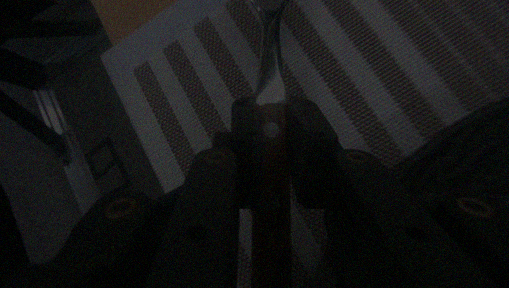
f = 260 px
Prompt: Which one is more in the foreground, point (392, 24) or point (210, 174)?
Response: Should be point (210, 174).

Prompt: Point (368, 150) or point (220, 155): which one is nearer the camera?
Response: That would be point (220, 155).

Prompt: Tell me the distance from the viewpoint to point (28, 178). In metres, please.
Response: The depth is 0.910 meters.

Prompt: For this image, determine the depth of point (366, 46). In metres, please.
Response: Approximately 0.134 meters.

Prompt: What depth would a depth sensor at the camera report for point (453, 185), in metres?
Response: Maybe 0.101 meters.

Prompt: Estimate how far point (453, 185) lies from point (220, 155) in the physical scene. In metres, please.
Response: Somewhere around 0.091 meters.

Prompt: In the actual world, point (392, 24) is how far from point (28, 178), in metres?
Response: Estimated: 1.179 meters.

